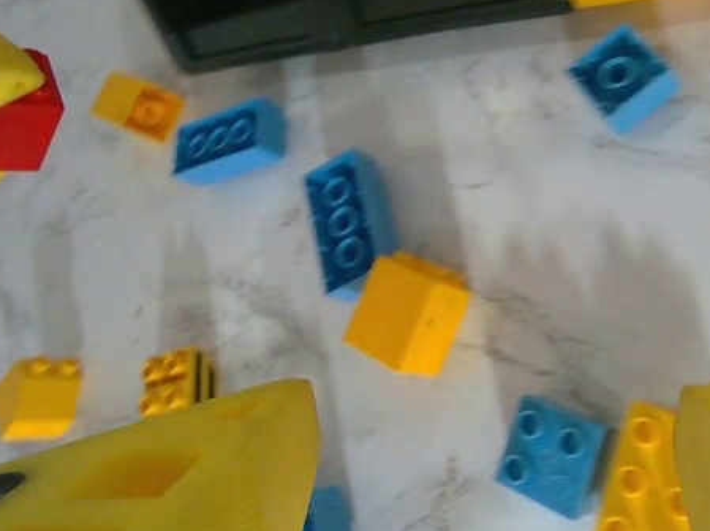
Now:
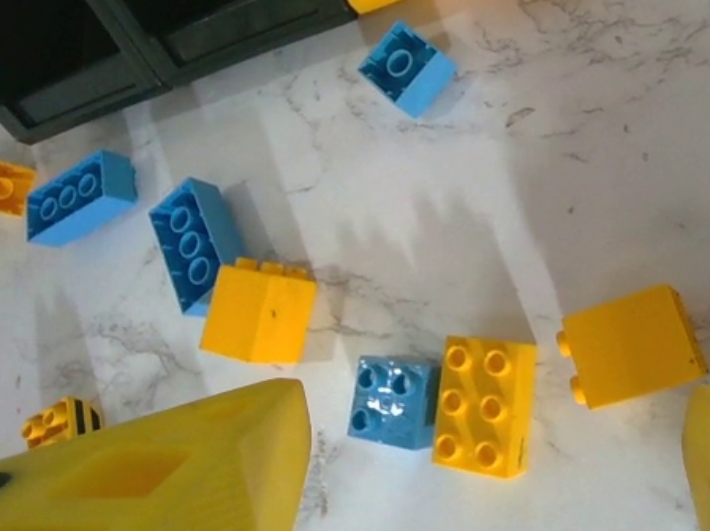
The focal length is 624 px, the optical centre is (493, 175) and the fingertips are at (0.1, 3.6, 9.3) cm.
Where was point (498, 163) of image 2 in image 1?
out of view
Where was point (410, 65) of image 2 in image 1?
[632, 77]
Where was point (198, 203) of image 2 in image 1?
[358, 178]
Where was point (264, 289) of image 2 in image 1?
[425, 295]
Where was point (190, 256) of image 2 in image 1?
[341, 234]
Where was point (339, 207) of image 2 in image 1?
[510, 215]
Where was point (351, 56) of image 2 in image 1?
[547, 49]
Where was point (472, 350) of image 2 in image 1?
[662, 427]
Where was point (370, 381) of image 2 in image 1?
[534, 429]
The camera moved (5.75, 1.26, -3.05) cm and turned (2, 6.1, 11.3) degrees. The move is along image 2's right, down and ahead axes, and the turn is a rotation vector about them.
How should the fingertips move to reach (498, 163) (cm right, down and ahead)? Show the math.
In image 1: out of view, so can't triangulate
Estimated depth ~ 27.6 cm
Right of the camera = (x - centre x) * depth / focal length = (498 - 493) * 27.6 / 624 = 0.2 cm
Down from the camera = (y - centre y) * depth / focal length = (163 - 175) * 27.6 / 624 = -0.5 cm
From the fingertips = (right, down, depth) - fingertips = (0.2, -0.5, 27.6) - (0.1, 3.6, 9.3) = (0.1, -4.1, 18.3) cm
Between the fingers? no
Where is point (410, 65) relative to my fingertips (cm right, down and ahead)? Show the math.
In image 1: (632, 77)
Lens distortion: small
Corrected for the turn = (632, 77) rotated by (-2, -6.1, -11.3) degrees = (544, 82)
Disparity in x = 544 - 410 = 134 px
Pixels from centre = 544 - 493 = 51 px
Depth = (focal length * move right - pixels from centre * move ahead) / disparity = (624 * 5.75 - 51 * (-3.05)) / 134 = (3588 - (-155.55)) / 134 = 3743.55 / 134 = 27.9 cm
Right of the camera = (x - centre x) * depth / focal length = (410 - 493) * 27.9 / 624 = -3.7 cm
Down from the camera = (y - centre y) * depth / focal length = (65 - 175) * 27.9 / 624 = -4.9 cm
From the fingertips = (right, down, depth) - fingertips = (-3.7, -4.9, 27.9) - (0.1, 3.6, 9.3) = (-3.8, -8.5, 18.6) cm
Between the fingers? no
